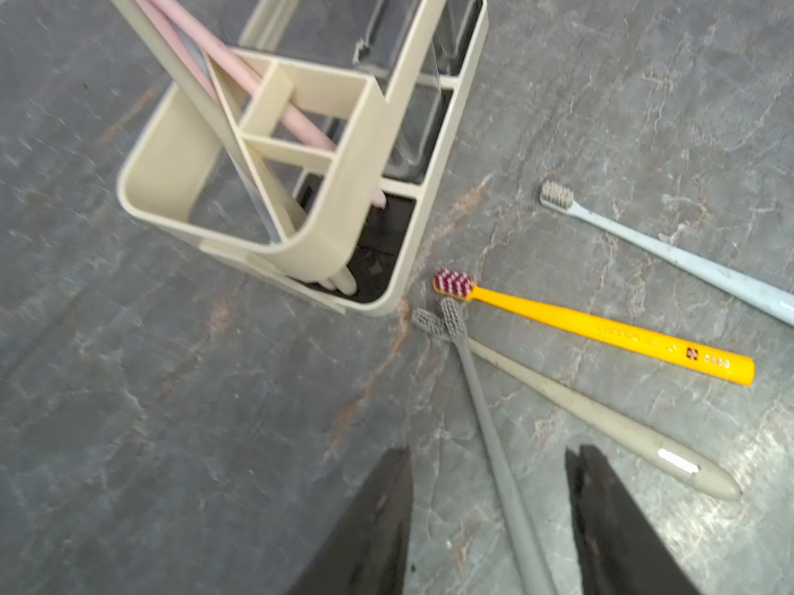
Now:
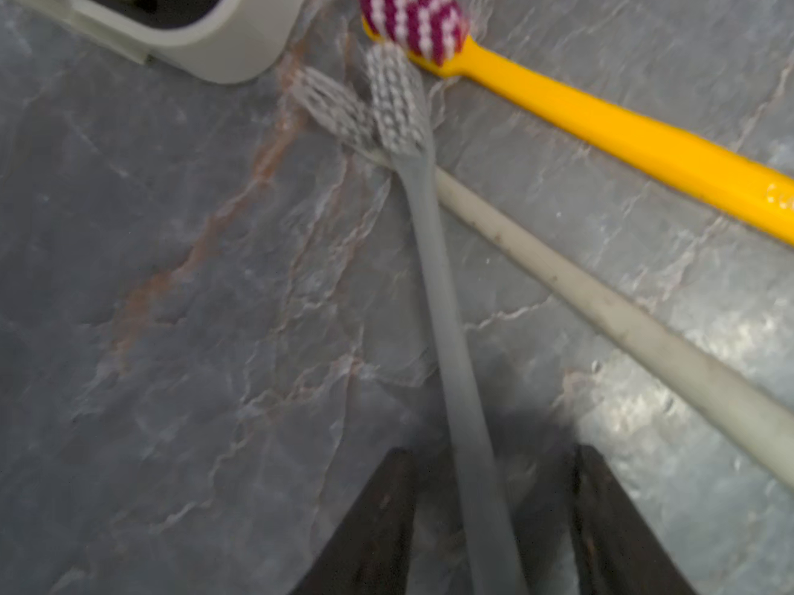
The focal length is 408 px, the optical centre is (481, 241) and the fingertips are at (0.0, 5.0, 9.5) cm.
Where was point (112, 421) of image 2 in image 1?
[331, 479]
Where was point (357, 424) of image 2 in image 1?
[445, 462]
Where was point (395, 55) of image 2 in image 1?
[448, 298]
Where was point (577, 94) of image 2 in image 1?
[520, 299]
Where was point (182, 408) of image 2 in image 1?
[364, 467]
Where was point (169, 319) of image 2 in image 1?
[357, 424]
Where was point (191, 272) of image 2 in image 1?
[366, 400]
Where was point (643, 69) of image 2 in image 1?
[545, 284]
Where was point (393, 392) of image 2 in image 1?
[460, 443]
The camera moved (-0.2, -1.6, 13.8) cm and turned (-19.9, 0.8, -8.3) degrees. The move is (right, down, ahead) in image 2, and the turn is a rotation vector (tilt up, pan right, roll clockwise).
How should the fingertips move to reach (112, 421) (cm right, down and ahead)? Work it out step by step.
Match in image 1: (331, 479)
Lens distortion: small
Corrected for the turn = (331, 479) rotated by (19.9, -0.8, 8.3) degrees = (322, 296)
Shift in x = 322 − 112 = 210 px
Pixels from centre = 322 − 481 = -159 px
Depth = (focal length × move right − pixels from centre × move ahead) / shift = (408 × (-0.2) − (-159) × 13.8) / 210 = (-81.6 − (-2194.2)) / 210 = 2112.6 / 210 = 10.1 cm
Right of the camera ≈ -9.2 cm
Down from the camera ≈ 4.1 cm
Offset = (right, down, depth) − fingertips = (-9.2, 4.1, 10.1) − (0.0, 5.0, 9.5) = (-9.2, -0.9, 0.6) cm
Between the fingers? no
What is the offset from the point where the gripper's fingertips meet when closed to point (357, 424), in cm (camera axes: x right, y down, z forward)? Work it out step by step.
Match in image 1: (445, 462)
Lens distortion: small, but non-square pixels can throw off triangulation
Estimated depth ≈ 9.8 cm
Right of the camera ≈ -3.0 cm
Down from the camera ≈ 4.2 cm
Offset = (right, down, depth) − fingertips = (-3.0, 4.2, 9.8) − (0.0, 5.0, 9.5) = (-3.0, -0.8, 0.3) cm
Between the fingers? maybe
